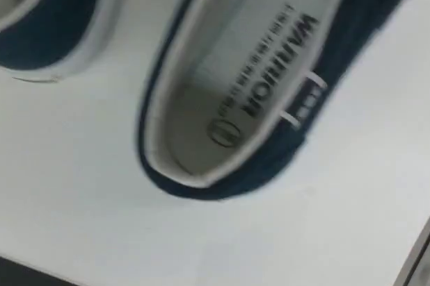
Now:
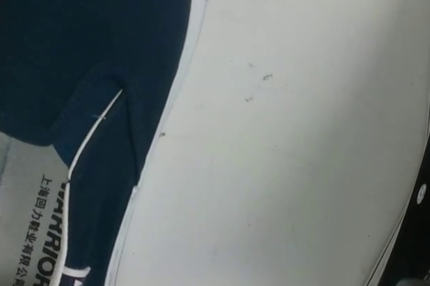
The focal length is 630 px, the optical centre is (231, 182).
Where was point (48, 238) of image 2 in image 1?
[271, 64]
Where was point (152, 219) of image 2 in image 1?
[366, 83]
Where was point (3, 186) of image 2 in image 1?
[244, 2]
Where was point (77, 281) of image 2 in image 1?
[315, 89]
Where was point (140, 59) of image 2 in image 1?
out of view
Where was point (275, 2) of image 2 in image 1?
out of view
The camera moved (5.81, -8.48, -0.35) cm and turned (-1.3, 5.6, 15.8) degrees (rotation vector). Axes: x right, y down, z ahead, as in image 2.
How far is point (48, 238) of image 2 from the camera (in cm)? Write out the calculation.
Same point in image 1: (271, 64)
Lens distortion: small
Without the rotation = (271, 64) rotated by (1.3, -5.6, -15.8) degrees = (174, 51)
Shift in y = 51 − 238 = -187 px
Pixels from centre = 51 − 182 = -131 px
Depth = (focal length × move down − pixels from centre × move ahead) / shift = (630 × (-8.48) − (-131) × (-0.35)) / (-187) = (-5342.4 − 45.85) / (-187) = -5388.25 / (-187) = 28.8 cm
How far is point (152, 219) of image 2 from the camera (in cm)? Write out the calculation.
Same point in image 1: (366, 83)
Lens distortion: small
Without the rotation = (366, 83) rotated by (1.3, -5.6, -15.8) degrees = (270, 46)
Shift in y = 46 − 219 = -173 px
Pixels from centre = 46 − 182 = -136 px
Depth = (focal length × move down − pixels from centre × move ahead) / shift = (630 × (-8.48) − (-136) × (-0.35)) / (-173) = (-5342.4 − 47.6) / (-173) = -5390 / (-173) = 31.2 cm
